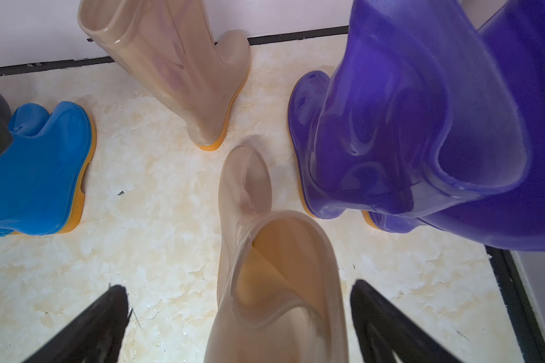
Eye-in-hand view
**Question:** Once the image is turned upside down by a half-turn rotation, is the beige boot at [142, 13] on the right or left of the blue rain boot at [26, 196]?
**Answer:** left

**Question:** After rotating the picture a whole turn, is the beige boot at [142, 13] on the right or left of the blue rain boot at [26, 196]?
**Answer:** right

